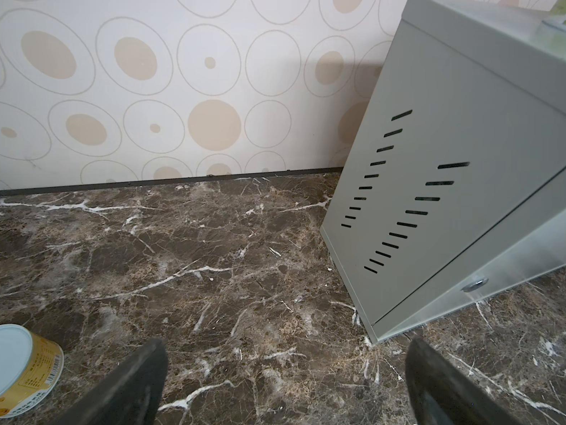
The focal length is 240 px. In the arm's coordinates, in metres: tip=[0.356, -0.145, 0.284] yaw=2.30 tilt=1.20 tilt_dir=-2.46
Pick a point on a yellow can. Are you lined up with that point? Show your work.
Yellow can: at (2, 370)
Going straight down, the gripper lands at: (253, 418)
Error right in the image ~ -0.261 m
Error up in the image ~ 0.031 m
Image right, in the arm's axes = (cos(yaw), sin(yaw)) = (cos(2.30), sin(2.30)) = (-0.666, 0.746)
Image up, in the arm's axes = (-sin(yaw), cos(yaw)) = (-0.746, -0.666)
Move = error right * image right + error up * image up = -0.261 * (-0.666, 0.746) + 0.031 * (-0.746, -0.666) = (0.151, -0.215) m
New position = tip + move = (0.356, -0.145) + (0.151, -0.215) = (0.507, -0.360) m
Distance to move = sqrt(0.151**2 + (-0.215)**2) = 0.263 m
Lined up (within 0.02 m)? 0.263 >= 0.02, so no
